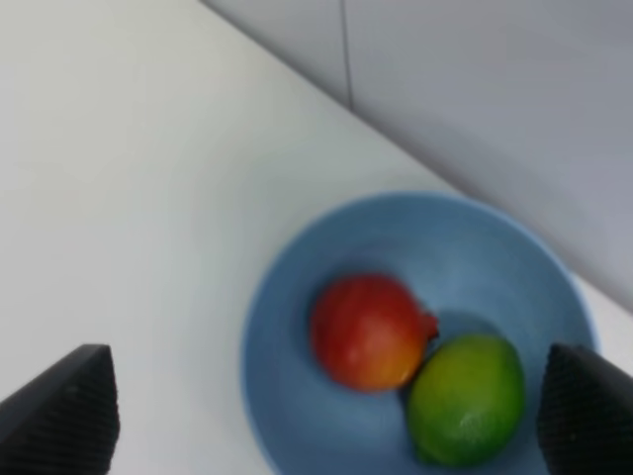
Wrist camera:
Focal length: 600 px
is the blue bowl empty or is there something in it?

it has a round red thing and a round green thing in it.

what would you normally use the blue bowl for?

holding or serving food

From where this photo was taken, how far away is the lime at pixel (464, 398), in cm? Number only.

35.6

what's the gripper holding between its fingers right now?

nothing

